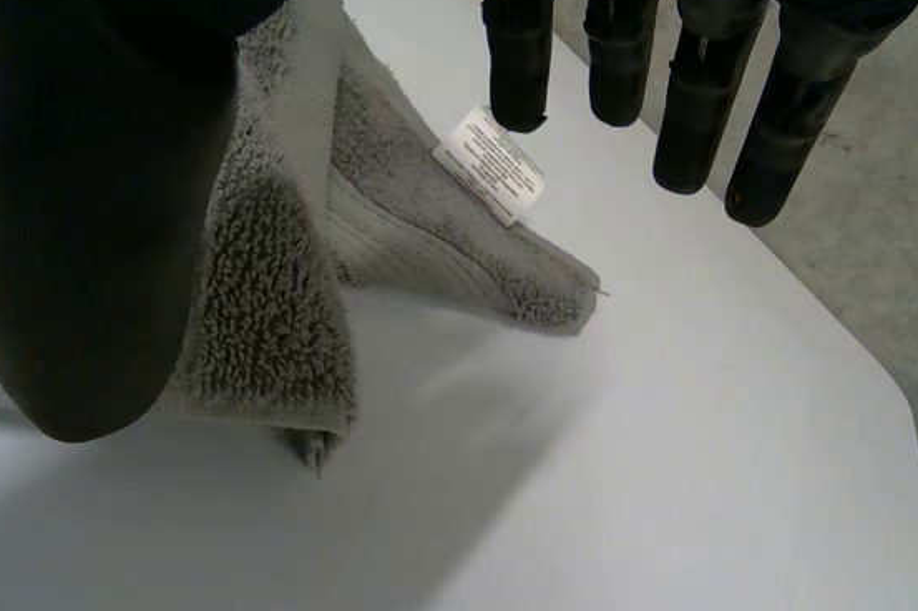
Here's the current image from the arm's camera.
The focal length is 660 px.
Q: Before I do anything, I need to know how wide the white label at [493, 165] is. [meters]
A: about 0.028 m
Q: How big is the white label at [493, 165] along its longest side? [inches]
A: about 1.9 in
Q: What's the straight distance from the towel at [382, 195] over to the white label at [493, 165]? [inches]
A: about 2.3 in
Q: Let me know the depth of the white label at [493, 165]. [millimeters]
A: about 286 mm
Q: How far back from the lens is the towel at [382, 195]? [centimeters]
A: about 25.2 cm
